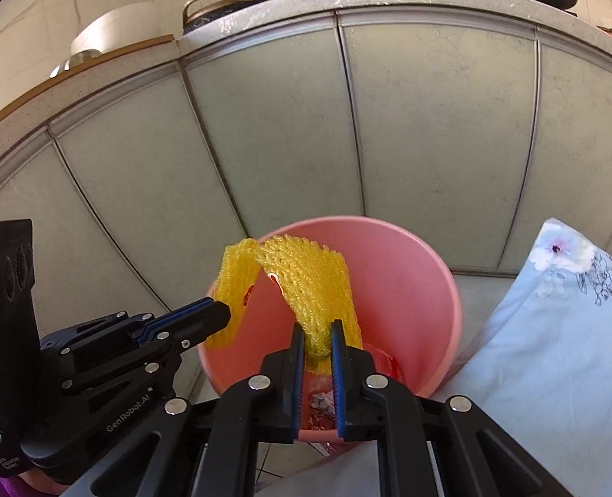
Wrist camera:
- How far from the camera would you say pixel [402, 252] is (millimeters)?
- 267 mm
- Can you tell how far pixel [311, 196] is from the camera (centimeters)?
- 70.6 cm
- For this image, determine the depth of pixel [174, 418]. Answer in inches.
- 2.3 in
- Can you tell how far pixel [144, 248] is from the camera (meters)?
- 0.502 m
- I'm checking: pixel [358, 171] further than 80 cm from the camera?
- no
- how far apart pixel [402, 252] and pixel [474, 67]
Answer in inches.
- 16.6 in
